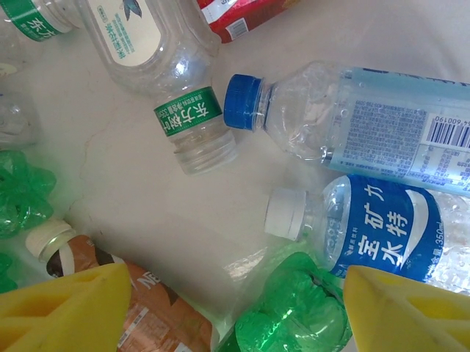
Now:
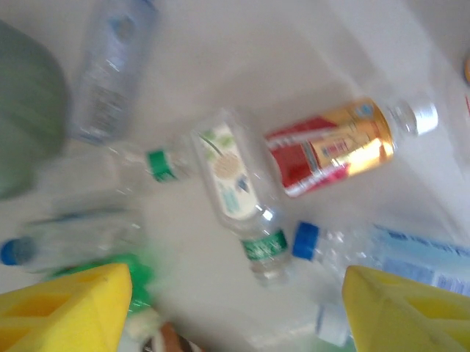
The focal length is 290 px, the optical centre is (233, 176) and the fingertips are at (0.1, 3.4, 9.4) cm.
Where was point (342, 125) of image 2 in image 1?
out of view
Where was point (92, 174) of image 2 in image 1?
out of view
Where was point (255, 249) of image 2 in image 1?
[171, 117]
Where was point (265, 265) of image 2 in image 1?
[187, 139]
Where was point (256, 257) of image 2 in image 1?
[173, 130]
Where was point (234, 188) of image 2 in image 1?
[120, 12]
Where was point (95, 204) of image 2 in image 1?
out of view
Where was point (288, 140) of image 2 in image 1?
out of view
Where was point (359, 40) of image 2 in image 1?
out of view
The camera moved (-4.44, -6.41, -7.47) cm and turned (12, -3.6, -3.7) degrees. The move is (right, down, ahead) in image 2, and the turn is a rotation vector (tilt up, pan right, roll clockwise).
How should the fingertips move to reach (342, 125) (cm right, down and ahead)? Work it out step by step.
Match in image 1: out of view, so can't triangulate
Estimated depth ≈ 22.4 cm
Right of the camera = (x - centre x) × depth / focal length = (342 - 233) × 22.4 / 290 = 8.4 cm
Down from the camera = (y - centre y) × depth / focal length = (125 - 176) × 22.4 / 290 = -3.9 cm
Offset = (right, down, depth) - fingertips = (8.4, -3.9, 22.4) - (0.1, 3.4, 9.4) = (8.3, -7.3, 13.0) cm
Between the fingers? no
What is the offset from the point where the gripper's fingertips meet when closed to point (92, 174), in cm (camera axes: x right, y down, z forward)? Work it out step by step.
Match in image 1: out of view, so can't triangulate
Estimated depth ≈ 27.4 cm
Right of the camera ≈ -13.5 cm
Down from the camera ≈ -0.1 cm
Offset = (right, down, depth) - fingertips = (-13.5, -0.1, 27.4) - (0.1, 3.4, 9.4) = (-13.6, -3.5, 18.0) cm
Between the fingers? no
